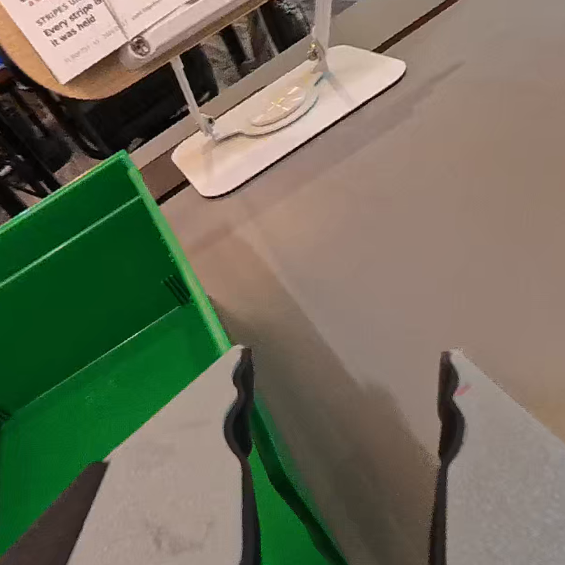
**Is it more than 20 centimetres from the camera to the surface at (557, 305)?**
yep

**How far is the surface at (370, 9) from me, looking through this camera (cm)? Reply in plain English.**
The surface at (370, 9) lies at roughly 69.2 centimetres from the camera.

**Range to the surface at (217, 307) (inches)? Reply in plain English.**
The surface at (217, 307) sits 14.7 inches from the camera.

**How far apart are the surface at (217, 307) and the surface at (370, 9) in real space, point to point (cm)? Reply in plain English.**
The 3D distance between the surface at (217, 307) and the surface at (370, 9) comes to 48.4 centimetres.

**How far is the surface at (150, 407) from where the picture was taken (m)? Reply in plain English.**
The surface at (150, 407) is at a depth of 0.325 metres.

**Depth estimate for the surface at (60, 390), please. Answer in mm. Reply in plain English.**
In camera coordinates, the surface at (60, 390) has a depth of 382 millimetres.

